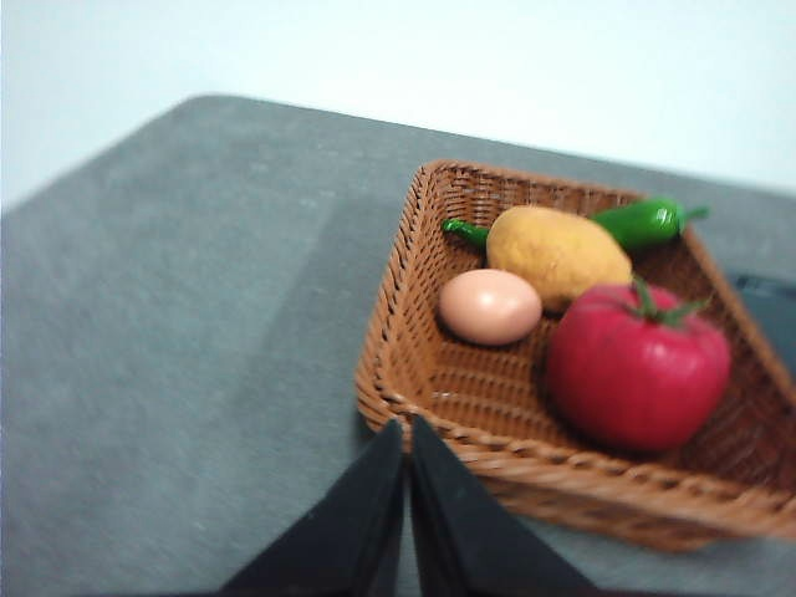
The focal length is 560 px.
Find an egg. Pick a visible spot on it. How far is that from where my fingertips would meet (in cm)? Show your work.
Where the fingertips would meet: pixel (411, 434), depth ≈ 12.3 cm
Egg: pixel (489, 306), depth ≈ 30.8 cm
Forward = object depth - fingertip depth = 30.8 - 12.3 = 18.5 cm
Right of the fingertips ≈ 4.4 cm
Down from the fingertips ≈ -2.6 cm
Distance = √(forward² + right² + down²) = √(18.5² + 4.4² + (-2.6)²) = 19.2 cm
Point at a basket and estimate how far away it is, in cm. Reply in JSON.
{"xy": [411, 373], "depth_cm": 27.0}
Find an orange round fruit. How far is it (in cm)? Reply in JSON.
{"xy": [556, 254], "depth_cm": 33.6}
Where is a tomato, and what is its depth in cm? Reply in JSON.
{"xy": [637, 368], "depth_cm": 24.2}
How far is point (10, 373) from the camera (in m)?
0.269
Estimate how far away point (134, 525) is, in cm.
21.8
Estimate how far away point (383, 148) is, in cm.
62.6
